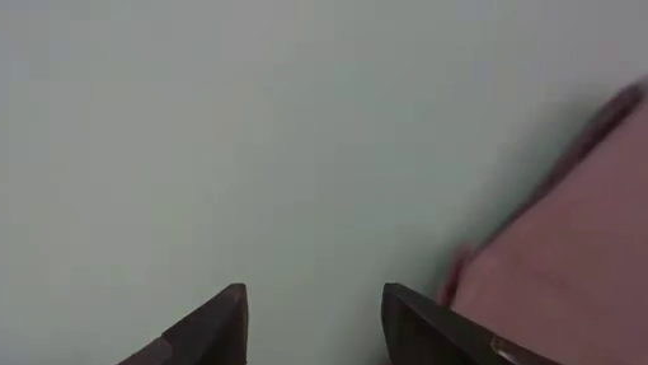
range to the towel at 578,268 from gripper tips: 9.8 in
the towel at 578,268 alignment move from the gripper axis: right 7.5 in and down 2.3 in
